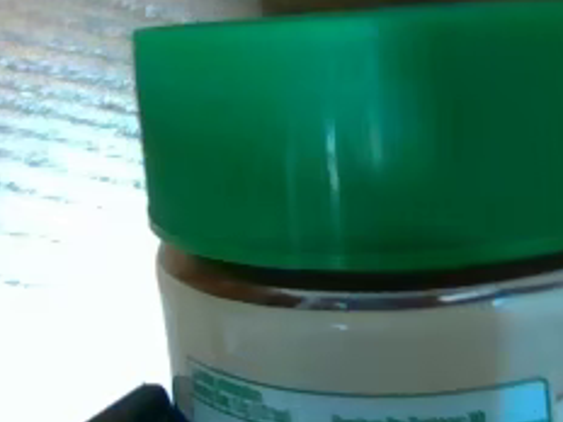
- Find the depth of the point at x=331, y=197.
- 2.7 inches
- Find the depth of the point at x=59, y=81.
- 5.3 inches
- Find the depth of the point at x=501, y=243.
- 2.6 inches
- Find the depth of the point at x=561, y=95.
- 2.5 inches
